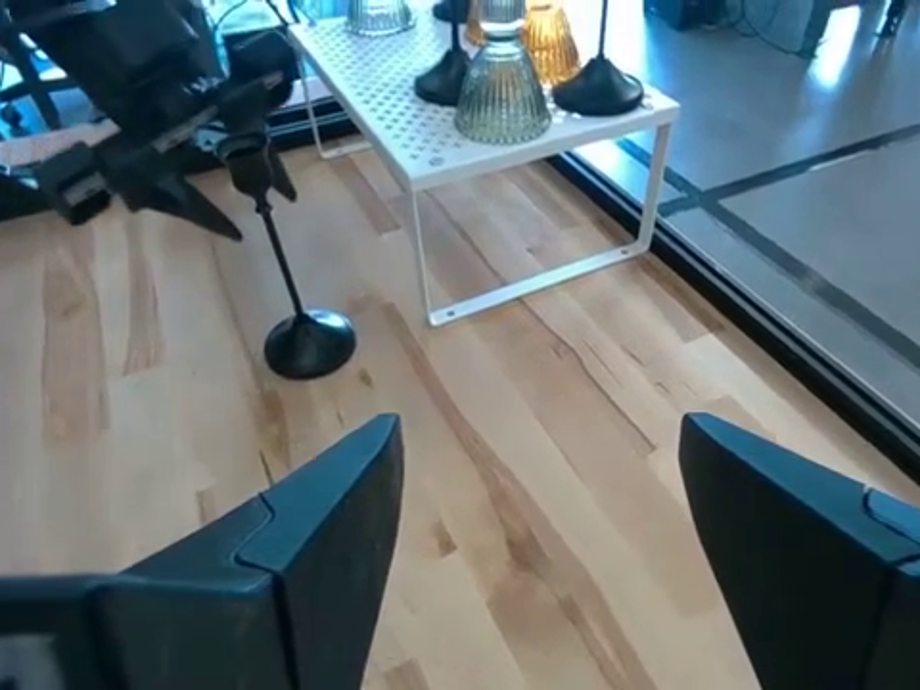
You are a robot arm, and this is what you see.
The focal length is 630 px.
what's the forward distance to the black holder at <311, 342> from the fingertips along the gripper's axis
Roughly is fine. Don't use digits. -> thirty-four centimetres
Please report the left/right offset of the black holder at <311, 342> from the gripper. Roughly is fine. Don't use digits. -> fifteen centimetres to the left
